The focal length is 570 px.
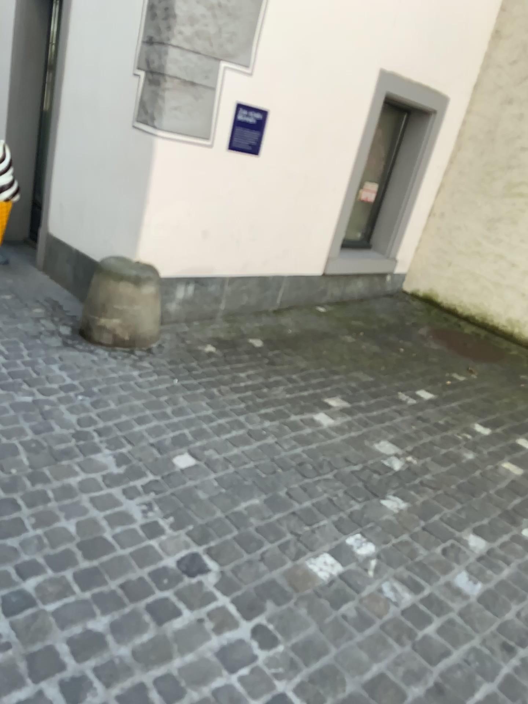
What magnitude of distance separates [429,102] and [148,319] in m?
3.16

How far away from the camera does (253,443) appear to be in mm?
2660

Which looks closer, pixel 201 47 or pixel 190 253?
pixel 201 47

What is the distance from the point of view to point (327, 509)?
90.1 inches

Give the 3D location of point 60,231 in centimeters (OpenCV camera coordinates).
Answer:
(-158, -92, 444)

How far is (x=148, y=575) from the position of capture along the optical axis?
180 cm

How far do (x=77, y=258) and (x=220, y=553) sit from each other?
2.92 metres

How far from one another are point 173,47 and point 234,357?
1789 mm

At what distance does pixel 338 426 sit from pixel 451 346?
2089 mm

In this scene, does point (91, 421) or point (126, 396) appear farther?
point (126, 396)

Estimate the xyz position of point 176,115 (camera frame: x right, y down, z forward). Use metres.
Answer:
(-0.51, -1.35, 3.29)

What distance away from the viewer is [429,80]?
15.5 feet

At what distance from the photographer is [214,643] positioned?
1612 mm

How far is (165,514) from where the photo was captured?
2094 mm

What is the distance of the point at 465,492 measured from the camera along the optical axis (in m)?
2.58

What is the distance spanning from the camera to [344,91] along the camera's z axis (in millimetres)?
4039

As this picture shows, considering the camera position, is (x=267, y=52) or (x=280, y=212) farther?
(x=280, y=212)

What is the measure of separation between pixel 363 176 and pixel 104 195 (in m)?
2.14

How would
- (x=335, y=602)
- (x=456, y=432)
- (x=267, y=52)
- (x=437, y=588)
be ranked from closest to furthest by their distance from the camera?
1. (x=335, y=602)
2. (x=437, y=588)
3. (x=456, y=432)
4. (x=267, y=52)

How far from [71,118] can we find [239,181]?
1439mm

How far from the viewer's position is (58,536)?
1.89 m

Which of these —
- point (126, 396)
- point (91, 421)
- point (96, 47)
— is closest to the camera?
point (91, 421)

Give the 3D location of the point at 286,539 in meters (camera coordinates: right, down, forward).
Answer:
(0.08, 0.68, 2.08)
